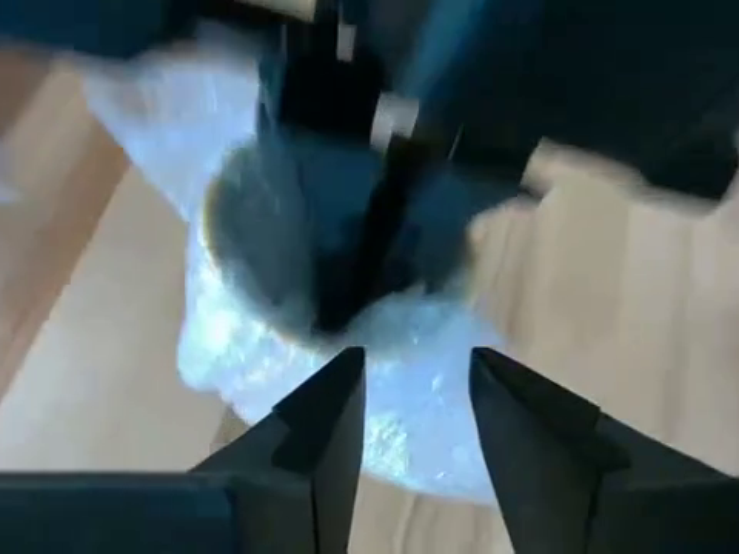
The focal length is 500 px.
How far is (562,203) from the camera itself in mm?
295

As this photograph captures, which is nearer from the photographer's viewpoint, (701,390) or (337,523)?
(337,523)

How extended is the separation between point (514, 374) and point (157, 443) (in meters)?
0.19

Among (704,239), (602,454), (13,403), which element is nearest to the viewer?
(602,454)

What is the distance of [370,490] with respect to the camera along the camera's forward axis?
9.02 inches

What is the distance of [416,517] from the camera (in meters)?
0.23

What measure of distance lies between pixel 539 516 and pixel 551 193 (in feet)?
0.83

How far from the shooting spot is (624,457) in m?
0.06

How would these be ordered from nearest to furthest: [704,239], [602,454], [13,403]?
[602,454] → [13,403] → [704,239]

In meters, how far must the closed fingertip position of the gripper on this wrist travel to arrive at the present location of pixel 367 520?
0.15

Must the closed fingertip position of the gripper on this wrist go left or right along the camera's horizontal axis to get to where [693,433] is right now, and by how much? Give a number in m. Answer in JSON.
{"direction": "right", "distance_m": 0.163}

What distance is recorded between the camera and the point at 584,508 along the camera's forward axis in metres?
0.06

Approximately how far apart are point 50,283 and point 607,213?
11.93 inches

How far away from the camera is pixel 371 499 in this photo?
0.746 ft

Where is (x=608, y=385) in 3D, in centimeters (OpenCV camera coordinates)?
(12.9, 5.8, 26.5)

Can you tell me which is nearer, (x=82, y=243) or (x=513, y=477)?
(x=513, y=477)

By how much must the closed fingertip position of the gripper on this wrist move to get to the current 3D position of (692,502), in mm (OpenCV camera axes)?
(17, -1, -66)

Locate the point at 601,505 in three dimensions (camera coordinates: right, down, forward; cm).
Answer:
(2.7, 2.6, 5.6)

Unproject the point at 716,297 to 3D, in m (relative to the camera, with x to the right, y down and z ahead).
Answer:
(0.206, 0.012, 0.291)

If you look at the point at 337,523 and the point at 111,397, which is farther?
the point at 111,397

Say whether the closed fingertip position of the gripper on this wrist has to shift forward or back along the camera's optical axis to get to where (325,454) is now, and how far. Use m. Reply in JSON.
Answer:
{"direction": "back", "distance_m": 0.047}

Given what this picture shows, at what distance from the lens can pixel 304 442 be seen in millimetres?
64

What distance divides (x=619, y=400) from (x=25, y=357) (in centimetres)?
29.2

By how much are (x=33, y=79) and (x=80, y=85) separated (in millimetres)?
23

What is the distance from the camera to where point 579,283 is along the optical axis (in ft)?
0.92

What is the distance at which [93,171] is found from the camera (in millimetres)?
252
